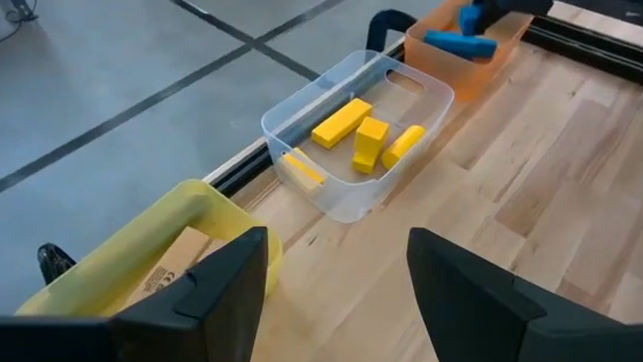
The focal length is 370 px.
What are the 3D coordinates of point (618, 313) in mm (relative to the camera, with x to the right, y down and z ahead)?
(275, 123, 350)

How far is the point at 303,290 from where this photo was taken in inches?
14.04

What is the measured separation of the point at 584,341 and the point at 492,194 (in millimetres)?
420

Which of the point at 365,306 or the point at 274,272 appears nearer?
the point at 274,272

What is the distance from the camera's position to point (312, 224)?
0.40 metres

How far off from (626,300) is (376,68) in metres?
0.37

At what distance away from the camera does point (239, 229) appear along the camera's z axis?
0.36 m

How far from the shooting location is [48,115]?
5.912 feet

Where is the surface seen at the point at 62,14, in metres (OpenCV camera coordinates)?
(-1.739, -1.120, 2.427)

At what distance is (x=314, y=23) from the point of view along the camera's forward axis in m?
2.41

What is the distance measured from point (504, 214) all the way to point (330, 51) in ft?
6.39

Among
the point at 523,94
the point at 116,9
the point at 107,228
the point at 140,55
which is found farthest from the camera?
the point at 116,9

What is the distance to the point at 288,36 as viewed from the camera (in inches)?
91.00

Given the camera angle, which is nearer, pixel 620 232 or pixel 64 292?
pixel 64 292

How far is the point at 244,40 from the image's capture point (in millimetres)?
2263

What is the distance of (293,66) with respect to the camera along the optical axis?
2.10m

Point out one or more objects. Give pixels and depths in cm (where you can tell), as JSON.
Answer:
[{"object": "orange tub", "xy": [472, 79], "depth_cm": 50.5}, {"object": "clear tub", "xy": [298, 116]}, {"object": "blue block", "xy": [459, 46]}]

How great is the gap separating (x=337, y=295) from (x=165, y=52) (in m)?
2.23
